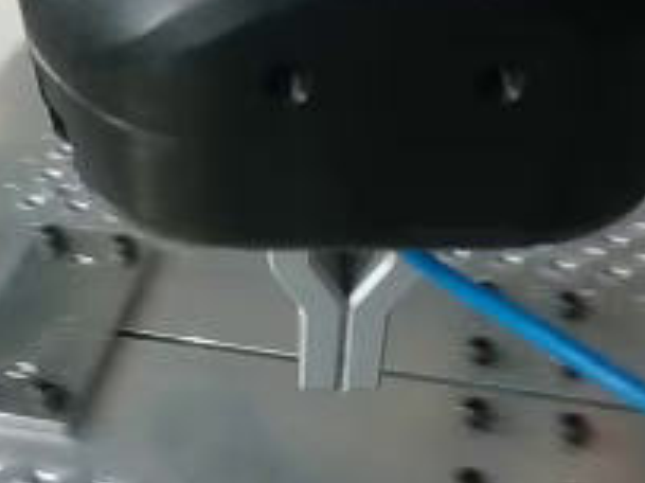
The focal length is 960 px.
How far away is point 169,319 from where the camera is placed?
352 millimetres

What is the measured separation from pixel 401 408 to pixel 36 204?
0.19 metres

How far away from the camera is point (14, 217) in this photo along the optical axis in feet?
1.31

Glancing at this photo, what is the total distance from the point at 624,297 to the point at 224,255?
6.02 inches

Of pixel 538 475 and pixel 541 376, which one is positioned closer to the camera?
pixel 538 475

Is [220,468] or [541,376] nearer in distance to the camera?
[220,468]

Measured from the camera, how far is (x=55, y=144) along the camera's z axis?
17.51 inches

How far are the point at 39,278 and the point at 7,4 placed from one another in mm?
1412

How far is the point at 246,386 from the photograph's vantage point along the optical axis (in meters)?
0.33

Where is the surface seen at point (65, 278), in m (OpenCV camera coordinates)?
(-0.098, 0.014, 0.365)

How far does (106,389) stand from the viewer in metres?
0.33

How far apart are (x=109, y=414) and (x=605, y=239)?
207 mm

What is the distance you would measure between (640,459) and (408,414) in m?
0.07

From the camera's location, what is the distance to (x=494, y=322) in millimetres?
354

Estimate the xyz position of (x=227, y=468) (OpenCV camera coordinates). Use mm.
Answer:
(-30, 72, 299)

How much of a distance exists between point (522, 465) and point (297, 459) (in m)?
0.07

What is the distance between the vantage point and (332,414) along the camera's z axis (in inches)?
12.49

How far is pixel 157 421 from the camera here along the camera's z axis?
12.36 inches

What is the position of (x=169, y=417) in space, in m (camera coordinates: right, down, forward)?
(-0.051, 0.059, 0.315)

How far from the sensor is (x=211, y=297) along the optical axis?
363mm
